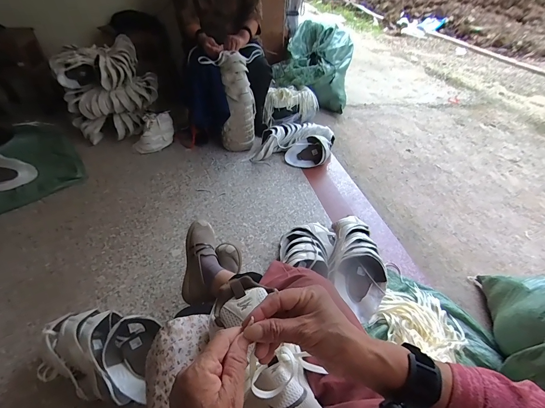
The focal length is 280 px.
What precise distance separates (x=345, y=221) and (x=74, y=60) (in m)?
1.592

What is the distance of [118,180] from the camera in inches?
53.17

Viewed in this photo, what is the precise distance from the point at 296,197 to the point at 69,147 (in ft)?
4.085

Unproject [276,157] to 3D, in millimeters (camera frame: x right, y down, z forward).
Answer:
(22, -251, 1519)

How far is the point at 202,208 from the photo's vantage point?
1.225m

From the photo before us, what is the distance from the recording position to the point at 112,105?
1.521m

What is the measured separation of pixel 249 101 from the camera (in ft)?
4.637

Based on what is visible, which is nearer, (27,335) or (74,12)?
(27,335)

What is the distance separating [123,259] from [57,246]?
0.892 ft

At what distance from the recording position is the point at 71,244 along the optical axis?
1.058 meters

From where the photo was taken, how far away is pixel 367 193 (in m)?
1.364

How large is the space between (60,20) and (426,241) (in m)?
2.359

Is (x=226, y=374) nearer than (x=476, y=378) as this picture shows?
Yes

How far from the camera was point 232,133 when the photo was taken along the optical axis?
4.842ft

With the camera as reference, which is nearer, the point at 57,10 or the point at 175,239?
the point at 175,239

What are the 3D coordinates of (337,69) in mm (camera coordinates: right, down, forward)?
(485, -1000, 2091)

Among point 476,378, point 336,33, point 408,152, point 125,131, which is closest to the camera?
point 476,378

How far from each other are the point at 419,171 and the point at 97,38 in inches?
84.73

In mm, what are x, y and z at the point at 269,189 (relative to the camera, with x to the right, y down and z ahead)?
(-15, -70, 1333)

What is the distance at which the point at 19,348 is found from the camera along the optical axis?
2.610 feet

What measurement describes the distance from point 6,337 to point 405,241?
137.2 centimetres

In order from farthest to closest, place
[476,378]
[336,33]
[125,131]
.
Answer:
[336,33] > [125,131] > [476,378]

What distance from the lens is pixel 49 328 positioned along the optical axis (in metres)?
0.727
